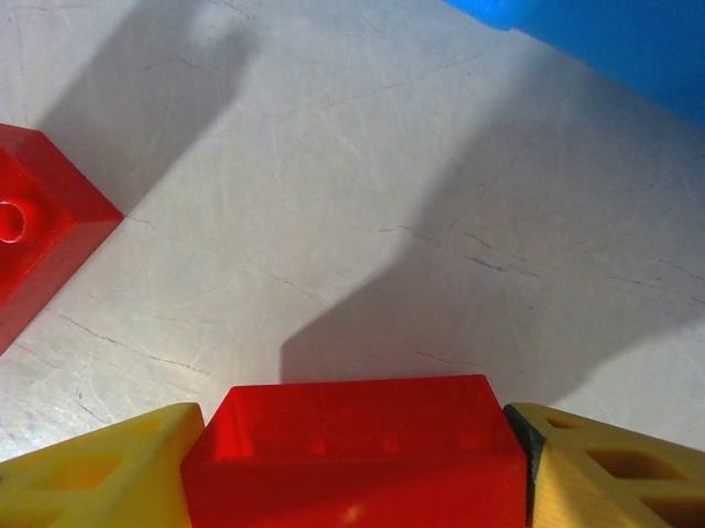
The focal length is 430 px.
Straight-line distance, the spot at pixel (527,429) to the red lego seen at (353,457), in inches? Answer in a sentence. The vector from the spot at pixel (527,429) to the red lego seen at (353,457) has a length of 1.3 in.
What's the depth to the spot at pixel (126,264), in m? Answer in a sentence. Seen from the camera, the spot at pixel (126,264) lies at a depth of 0.114 m.
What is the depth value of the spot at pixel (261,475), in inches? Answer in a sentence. The depth of the spot at pixel (261,475) is 3.0 in.
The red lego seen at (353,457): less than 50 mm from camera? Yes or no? No
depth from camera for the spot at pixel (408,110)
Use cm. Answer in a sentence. In camera coordinates, the spot at pixel (408,110) has a depth of 10.2 cm.
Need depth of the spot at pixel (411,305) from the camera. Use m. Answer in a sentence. From where the picture was taken, the spot at pixel (411,305) is about 0.109 m away.
